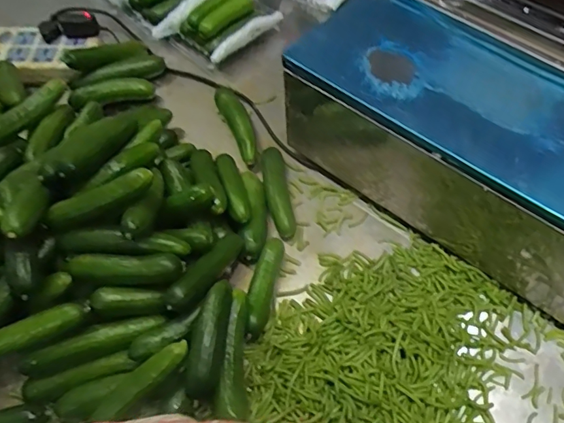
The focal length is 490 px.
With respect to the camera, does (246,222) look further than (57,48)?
No

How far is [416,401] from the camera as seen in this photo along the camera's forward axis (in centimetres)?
50.2

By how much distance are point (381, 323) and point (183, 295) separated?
0.226 meters

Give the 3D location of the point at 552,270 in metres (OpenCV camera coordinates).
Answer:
(0.337, 0.074, 0.586)

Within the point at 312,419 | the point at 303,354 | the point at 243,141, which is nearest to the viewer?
the point at 312,419

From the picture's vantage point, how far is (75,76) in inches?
29.86

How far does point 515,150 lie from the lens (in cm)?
48.9

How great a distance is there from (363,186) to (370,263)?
107 mm

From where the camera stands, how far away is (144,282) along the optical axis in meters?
0.524

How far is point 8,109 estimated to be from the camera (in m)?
0.671

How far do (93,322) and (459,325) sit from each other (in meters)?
0.406

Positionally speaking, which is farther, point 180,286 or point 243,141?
point 243,141

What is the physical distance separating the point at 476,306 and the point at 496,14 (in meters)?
0.360

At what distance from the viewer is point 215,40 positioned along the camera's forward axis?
2.609 ft

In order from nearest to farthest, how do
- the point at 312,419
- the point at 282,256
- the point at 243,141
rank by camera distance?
the point at 312,419
the point at 282,256
the point at 243,141

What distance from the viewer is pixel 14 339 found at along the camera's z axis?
495mm

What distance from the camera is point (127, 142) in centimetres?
61.5

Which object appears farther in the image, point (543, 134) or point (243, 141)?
point (243, 141)

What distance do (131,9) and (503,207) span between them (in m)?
0.688

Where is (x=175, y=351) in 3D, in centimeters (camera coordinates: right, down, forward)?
(-10.4, 13.8, 48.4)

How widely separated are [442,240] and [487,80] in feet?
0.648

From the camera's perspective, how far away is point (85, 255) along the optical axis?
527 mm

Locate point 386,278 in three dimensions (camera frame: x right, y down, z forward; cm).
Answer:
(12.9, 8.2, 59.3)
